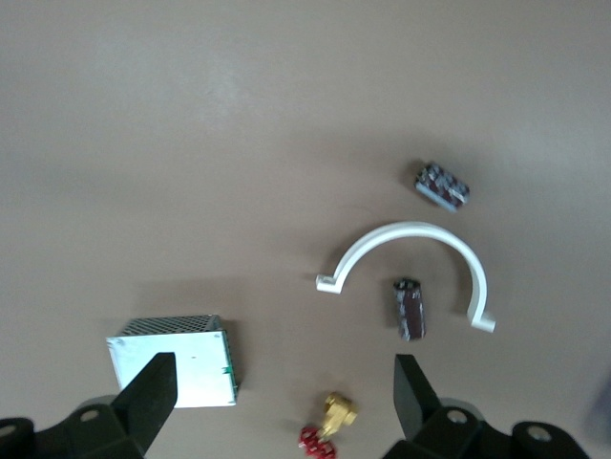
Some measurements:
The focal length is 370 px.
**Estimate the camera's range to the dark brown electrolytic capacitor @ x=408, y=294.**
Looks like 39.0 centimeters.

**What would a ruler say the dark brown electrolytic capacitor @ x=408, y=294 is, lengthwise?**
Probably 6.6 centimeters.

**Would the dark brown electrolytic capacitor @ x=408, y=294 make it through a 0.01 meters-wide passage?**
Nope

